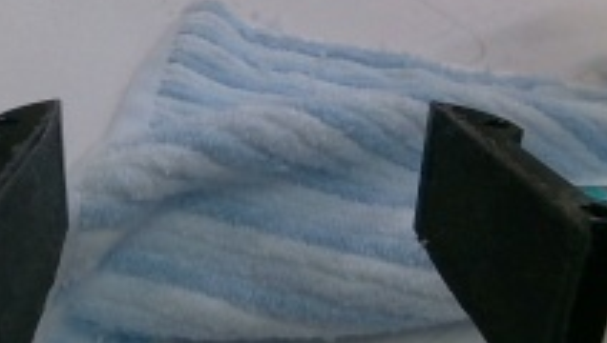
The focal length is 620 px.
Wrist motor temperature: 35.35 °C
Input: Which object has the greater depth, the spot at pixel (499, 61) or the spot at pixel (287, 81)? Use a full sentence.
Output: Of the spot at pixel (499, 61) and the spot at pixel (287, 81), the more distant from the viewpoint is the spot at pixel (499, 61).
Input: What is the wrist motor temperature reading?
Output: The wrist motor temperature is 35.35 °C.
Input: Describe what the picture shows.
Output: A soft, striped, light blue and white cloth lies rumpled on a pale surface between the two dark fingers of a gripper.
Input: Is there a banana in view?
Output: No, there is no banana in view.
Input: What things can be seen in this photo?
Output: A blue and white striped cloth on a pale surface, two dark gripper fingers, and a bit of something teal at the right edge.
